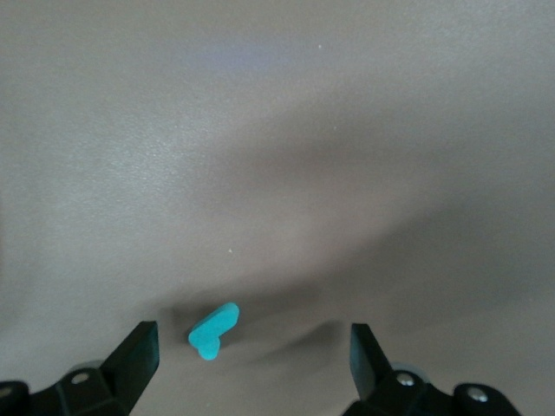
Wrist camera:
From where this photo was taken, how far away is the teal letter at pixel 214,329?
~150 millimetres.
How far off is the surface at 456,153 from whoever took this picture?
~146 millimetres.
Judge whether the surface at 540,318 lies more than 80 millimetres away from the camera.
Yep.
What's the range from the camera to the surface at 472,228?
~151 millimetres.
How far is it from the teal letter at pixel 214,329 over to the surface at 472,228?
~125 millimetres.
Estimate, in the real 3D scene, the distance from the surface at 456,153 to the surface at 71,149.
~170 millimetres.
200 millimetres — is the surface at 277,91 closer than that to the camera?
Yep.
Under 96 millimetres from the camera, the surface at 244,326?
Nope.
